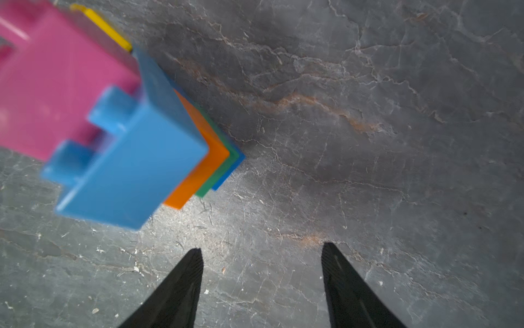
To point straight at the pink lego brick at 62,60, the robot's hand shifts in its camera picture up.
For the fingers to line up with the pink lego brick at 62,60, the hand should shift 57 mm left.
